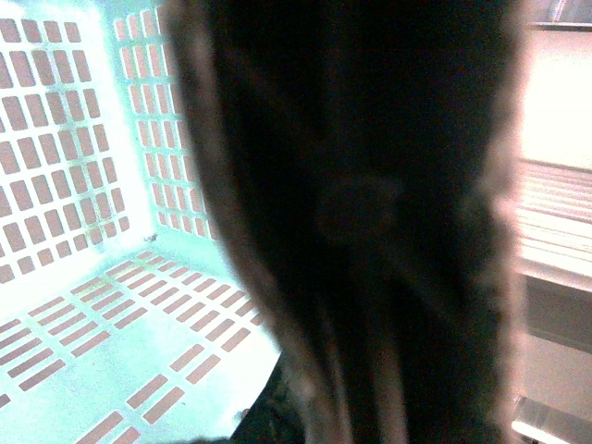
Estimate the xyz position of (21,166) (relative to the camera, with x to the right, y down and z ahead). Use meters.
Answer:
(-0.191, -0.042, 0.255)

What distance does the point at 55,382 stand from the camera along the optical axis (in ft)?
0.722

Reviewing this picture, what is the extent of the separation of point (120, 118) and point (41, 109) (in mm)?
55

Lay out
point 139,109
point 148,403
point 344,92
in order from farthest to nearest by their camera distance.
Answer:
point 139,109, point 148,403, point 344,92

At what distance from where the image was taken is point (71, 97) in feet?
0.878

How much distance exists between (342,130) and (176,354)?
0.210 metres

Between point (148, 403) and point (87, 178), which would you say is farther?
point (87, 178)

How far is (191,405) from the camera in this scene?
0.207 metres

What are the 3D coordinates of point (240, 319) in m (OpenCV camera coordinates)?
(-0.039, 0.065, 0.259)

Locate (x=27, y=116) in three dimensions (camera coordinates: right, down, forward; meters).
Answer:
(-0.183, -0.076, 0.250)

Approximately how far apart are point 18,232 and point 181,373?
0.530 feet

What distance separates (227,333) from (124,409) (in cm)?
7.3

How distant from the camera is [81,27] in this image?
0.857 ft

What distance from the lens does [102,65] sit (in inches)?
10.81

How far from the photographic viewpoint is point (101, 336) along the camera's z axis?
0.249 meters

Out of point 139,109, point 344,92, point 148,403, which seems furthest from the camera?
point 139,109

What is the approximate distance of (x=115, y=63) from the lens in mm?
276

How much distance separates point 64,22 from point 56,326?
212 mm

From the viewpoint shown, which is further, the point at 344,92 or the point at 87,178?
the point at 87,178

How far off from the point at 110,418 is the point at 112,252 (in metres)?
0.154

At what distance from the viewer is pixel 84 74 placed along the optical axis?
0.270 m

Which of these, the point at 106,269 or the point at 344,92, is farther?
the point at 106,269

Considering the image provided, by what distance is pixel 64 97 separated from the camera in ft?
0.868
